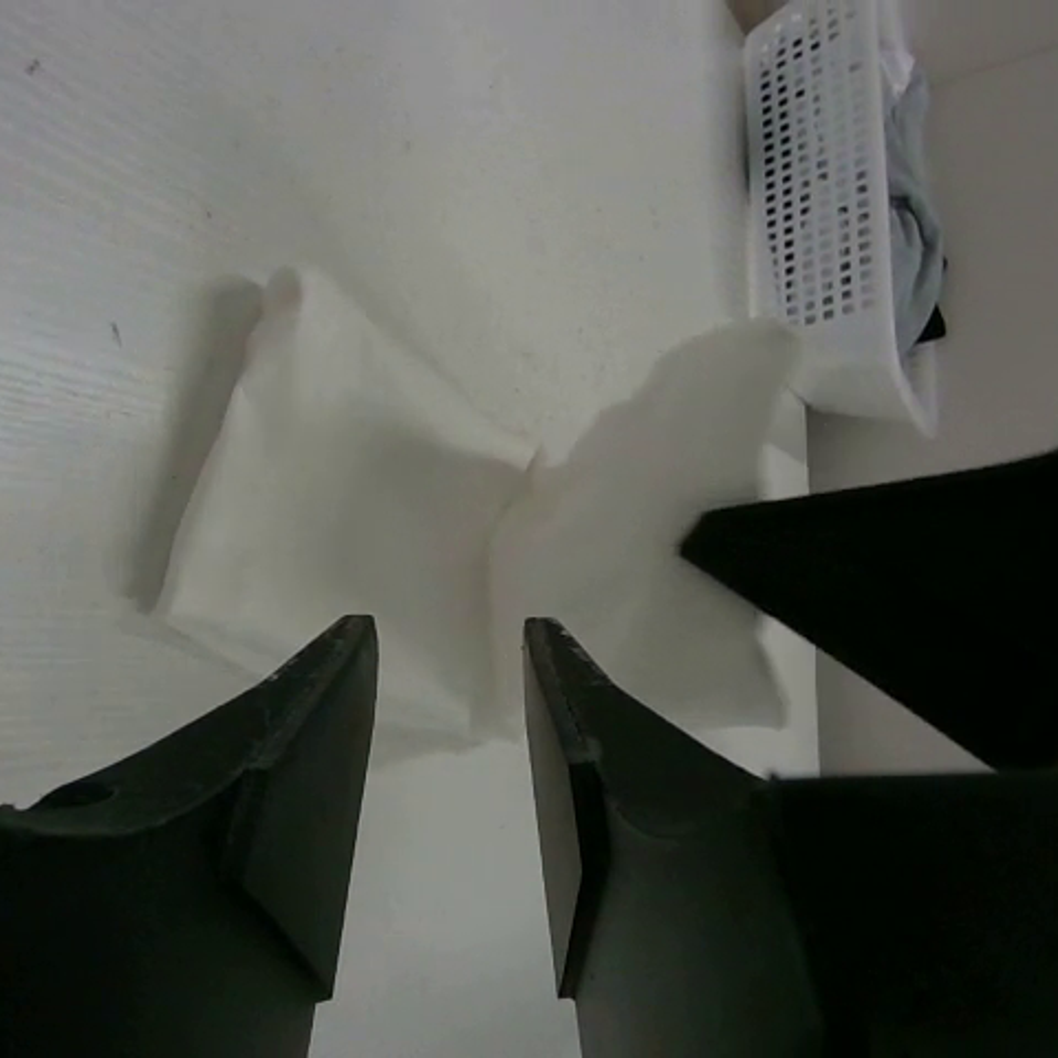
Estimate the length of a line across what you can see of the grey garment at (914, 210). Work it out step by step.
Real span ≈ 22.3 cm
Edge pixels: (906, 87), (922, 332)
Span in the image = √((922 - 906)² + (332 - 87)²) = 246 px
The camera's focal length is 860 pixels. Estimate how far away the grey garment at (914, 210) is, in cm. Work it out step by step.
Distance = focal length · real span / span in the image = 860 · 22.3 / 246 = 78.0 cm
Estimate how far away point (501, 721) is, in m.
0.351
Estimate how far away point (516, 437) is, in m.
0.373
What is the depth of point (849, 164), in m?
0.607
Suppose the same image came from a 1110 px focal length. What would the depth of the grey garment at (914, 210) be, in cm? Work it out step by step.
Distance = focal length · real span / span in the image = 1110 · 22.3 / 246 = 100.6 cm
